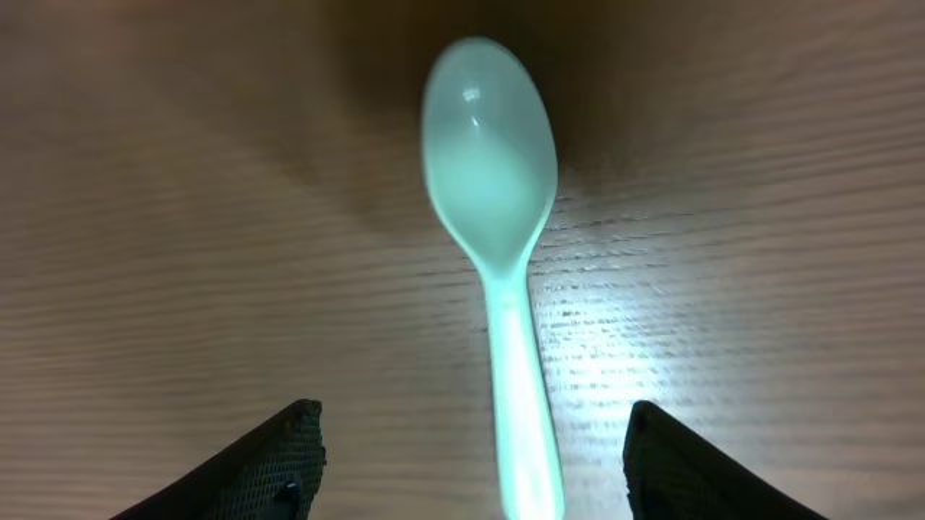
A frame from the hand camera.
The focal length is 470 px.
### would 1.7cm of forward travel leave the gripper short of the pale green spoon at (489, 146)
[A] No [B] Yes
B

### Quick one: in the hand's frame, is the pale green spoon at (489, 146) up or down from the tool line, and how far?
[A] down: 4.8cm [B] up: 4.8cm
B

